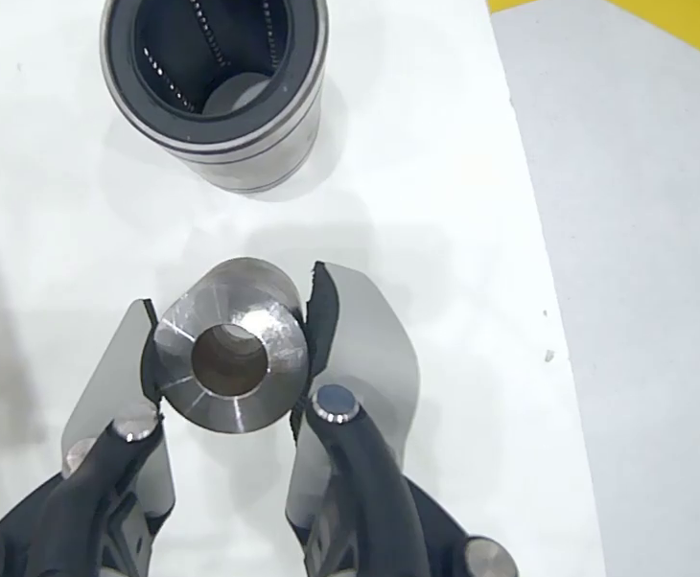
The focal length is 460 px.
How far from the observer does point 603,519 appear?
0.799m

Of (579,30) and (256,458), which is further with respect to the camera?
(579,30)

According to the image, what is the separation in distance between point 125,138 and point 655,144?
2.738 ft

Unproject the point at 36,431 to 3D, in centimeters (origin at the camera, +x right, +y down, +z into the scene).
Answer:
(-12.9, 6.0, 16.4)

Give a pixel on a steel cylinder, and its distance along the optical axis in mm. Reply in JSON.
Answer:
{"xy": [271, 326], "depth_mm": 96}

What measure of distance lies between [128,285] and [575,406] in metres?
0.170

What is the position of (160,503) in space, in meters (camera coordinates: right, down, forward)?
(-0.039, 0.045, 0.087)

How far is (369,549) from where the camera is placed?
68 mm

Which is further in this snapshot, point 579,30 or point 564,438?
point 579,30

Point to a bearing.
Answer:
[264, 152]

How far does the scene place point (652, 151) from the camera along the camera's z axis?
774 mm

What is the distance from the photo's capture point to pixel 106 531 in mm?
67

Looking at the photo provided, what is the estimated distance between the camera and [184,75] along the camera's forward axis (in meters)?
0.126

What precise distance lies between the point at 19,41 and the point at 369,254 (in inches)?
6.15

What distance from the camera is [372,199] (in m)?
0.165

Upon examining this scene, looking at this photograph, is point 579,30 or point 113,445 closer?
point 113,445

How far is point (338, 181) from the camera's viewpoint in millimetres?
164

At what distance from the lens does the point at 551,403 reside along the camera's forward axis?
175mm

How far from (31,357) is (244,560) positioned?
0.394 ft
